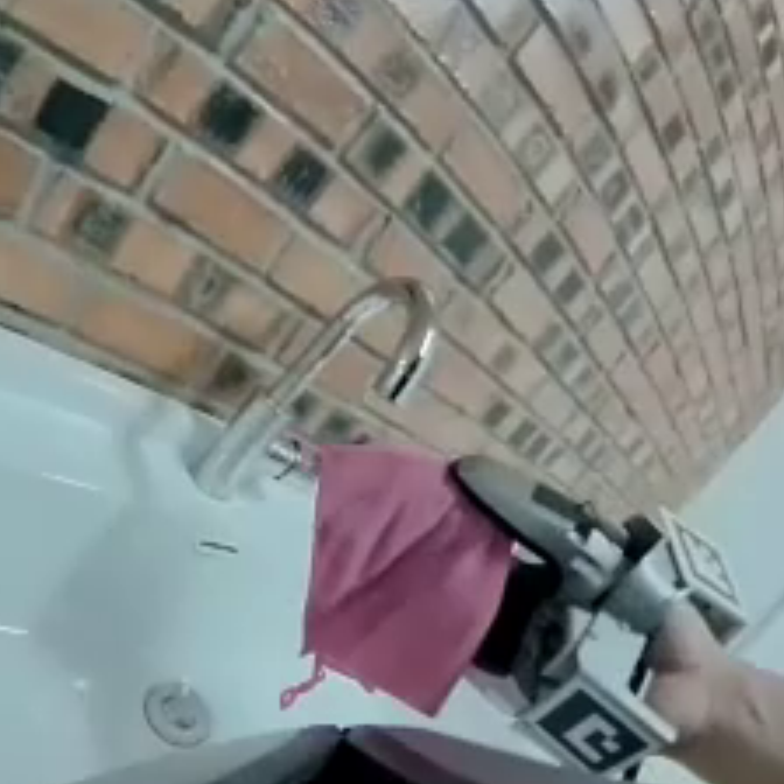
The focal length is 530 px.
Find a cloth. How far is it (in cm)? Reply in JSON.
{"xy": [400, 575], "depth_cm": 28.0}
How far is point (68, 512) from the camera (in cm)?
36.4
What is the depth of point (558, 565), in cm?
27.8
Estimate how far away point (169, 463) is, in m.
0.47
